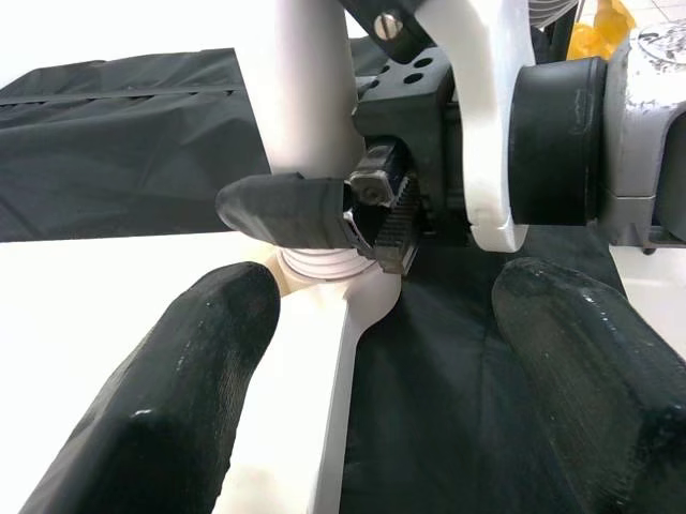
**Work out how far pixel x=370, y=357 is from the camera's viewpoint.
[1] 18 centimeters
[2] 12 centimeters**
[1]

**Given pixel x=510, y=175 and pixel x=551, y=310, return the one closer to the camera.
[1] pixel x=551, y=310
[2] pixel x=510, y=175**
[1]

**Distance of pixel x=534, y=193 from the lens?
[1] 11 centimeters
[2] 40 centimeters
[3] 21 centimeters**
[1]

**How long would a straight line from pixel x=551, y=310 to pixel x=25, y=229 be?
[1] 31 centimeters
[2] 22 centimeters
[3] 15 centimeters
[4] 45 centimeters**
[1]

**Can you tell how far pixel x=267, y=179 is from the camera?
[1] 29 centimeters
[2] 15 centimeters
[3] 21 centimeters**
[2]

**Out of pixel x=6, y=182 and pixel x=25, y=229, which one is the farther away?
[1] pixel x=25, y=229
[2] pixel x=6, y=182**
[2]

